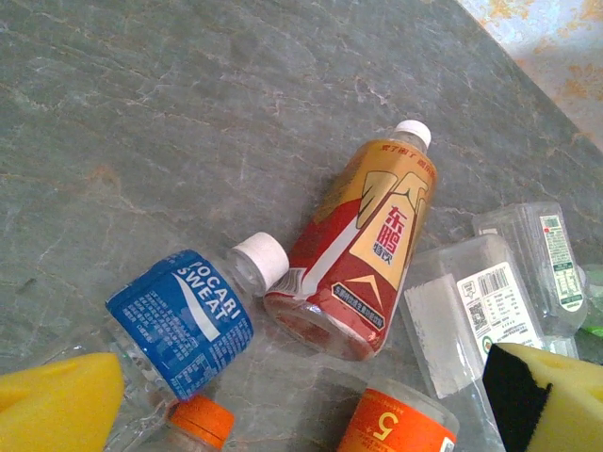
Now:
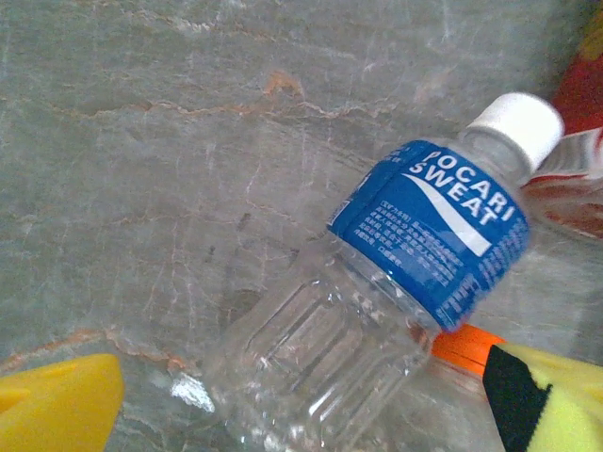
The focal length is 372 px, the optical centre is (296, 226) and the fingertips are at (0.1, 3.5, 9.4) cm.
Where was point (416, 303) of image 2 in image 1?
[157, 372]
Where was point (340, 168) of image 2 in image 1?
[136, 256]
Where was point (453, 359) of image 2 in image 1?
[188, 426]
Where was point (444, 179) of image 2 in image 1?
[198, 282]
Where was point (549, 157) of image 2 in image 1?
[281, 280]
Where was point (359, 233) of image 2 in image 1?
[126, 312]
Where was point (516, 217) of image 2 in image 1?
[241, 318]
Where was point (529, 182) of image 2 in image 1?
[267, 294]
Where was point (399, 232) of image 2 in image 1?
[156, 315]
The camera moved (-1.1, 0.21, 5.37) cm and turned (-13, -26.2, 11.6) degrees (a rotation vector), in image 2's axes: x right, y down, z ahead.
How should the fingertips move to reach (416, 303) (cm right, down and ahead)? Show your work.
Same point in image 1: (157, 372)
Lens distortion: small
Without the rotation = (157, 372) rotated by (13, 26.2, -11.6) degrees = (356, 282)
Disparity in x = 356 - 416 = -60 px
Pixels from centre = 356 - 296 = 60 px
Depth = (focal length × move right - pixels from centre × move ahead) / disparity = (372 × (-1.1) - 60 × 5.37) / (-60) = (-409.2 - 322.2) / (-60) = -731.4 / (-60) = 12.2 cm
Right of the camera = (x - centre x) × depth / focal length = (416 - 296) × 12.2 / 372 = 3.9 cm
Down from the camera = (y - centre y) × depth / focal length = (303 - 226) × 12.2 / 372 = 2.5 cm
Offset = (right, down, depth) - fingertips = (3.9, 2.5, 12.2) - (0.1, 3.5, 9.4) = (3.8, -1.0, 2.8) cm
Would the fingertips close on that exact spot? no
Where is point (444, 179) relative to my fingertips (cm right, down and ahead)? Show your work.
Same point in image 1: (198, 282)
Lens distortion: small
Without the rotation = (198, 282) rotated by (13, 26.2, -11.6) degrees = (375, 197)
Disparity in x = 375 - 444 = -69 px
Pixels from centre = 375 - 296 = 79 px
Depth = (focal length × move right - pixels from centre × move ahead) / disparity = (372 × (-1.1) - 79 × 5.37) / (-69) = (-409.2 - 424.23) / (-69) = -833.43 / (-69) = 12.1 cm
Right of the camera = (x - centre x) × depth / focal length = (444 - 296) × 12.1 / 372 = 4.8 cm
Down from the camera = (y - centre y) × depth / focal length = (179 - 226) × 12.1 / 372 = -1.5 cm
Offset = (right, down, depth) - fingertips = (4.8, -1.5, 12.1) - (0.1, 3.5, 9.4) = (4.7, -5.0, 2.7) cm
Would the fingertips close on that exact spot? no
